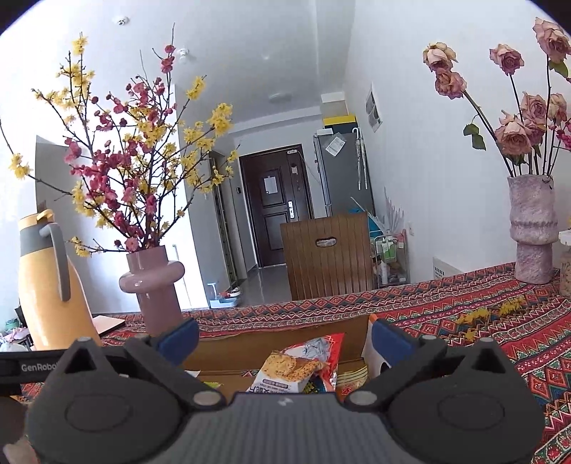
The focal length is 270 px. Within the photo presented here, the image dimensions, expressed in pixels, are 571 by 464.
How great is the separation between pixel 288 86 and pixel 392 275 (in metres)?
2.806

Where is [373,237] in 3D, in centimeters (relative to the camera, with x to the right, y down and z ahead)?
(72.9, -16.7, 212.3)

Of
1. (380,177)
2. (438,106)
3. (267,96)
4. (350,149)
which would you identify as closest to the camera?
(438,106)

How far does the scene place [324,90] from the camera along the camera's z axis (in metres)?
3.205

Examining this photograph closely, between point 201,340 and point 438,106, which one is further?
point 438,106

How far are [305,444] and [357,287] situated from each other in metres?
1.145

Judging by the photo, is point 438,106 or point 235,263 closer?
point 438,106

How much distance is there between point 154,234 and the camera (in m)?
0.495

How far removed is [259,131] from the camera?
171.82 inches

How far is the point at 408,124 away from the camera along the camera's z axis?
1339mm

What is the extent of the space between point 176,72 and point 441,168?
9.241 ft

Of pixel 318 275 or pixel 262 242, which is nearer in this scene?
pixel 318 275

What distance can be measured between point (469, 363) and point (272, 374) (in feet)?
0.641

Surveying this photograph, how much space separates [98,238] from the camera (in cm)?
285.9

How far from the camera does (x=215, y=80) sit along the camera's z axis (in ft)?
8.671

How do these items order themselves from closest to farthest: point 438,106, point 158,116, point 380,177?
1. point 158,116
2. point 438,106
3. point 380,177

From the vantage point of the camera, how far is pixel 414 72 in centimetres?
101.7

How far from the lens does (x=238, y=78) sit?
268.8cm

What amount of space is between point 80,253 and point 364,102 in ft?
8.456

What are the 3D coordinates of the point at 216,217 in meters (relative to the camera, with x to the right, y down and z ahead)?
(-0.941, -0.546, 3.485)

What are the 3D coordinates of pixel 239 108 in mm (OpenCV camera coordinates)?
(-735, -2346, 3662)

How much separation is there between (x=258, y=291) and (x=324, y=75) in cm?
294.9

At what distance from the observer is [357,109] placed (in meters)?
2.568
